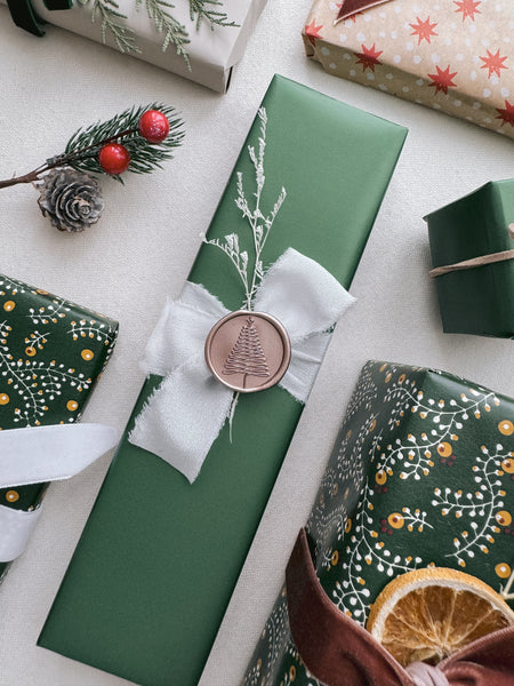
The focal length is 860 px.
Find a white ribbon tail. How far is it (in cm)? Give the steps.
Location: (183, 417)
Edge pixels: (162, 459), (208, 369)
Span in the image = √((208 − 162)² + (459 − 369)²) = 101 px
Real span ≈ 3.2 cm
Depth = focal length × real span / span in the image = 860 × 3.2 / 101 = 27.2 cm
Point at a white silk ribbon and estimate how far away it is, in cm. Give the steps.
Location: (191, 376)
Edge pixels: (131, 443), (328, 273)
Span in the image = √((328 − 131)² + (443 − 273)²) = 260 px
Real span ≈ 8.4 cm
Depth = focal length × real span / span in the image = 860 × 8.4 / 260 = 27.8 cm
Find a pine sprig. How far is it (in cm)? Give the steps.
Location: (130, 137)
Edge pixels: (48, 160), (183, 132)
Span in the image = √((183 − 48)² + (160 − 132)²) = 138 px
Real span ≈ 4.9 cm
Depth = focal length × real span / span in the image = 860 × 4.9 / 138 = 30.5 cm
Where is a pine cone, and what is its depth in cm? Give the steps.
Location: (70, 199)
Edge pixels: (42, 180), (97, 220)
Span in the image = √((97 − 42)² + (220 − 180)²) = 68 px
Real span ≈ 2.4 cm
Depth = focal length × real span / span in the image = 860 × 2.4 / 68 = 30.4 cm
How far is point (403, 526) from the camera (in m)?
0.255
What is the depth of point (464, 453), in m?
0.258
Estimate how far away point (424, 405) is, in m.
0.259
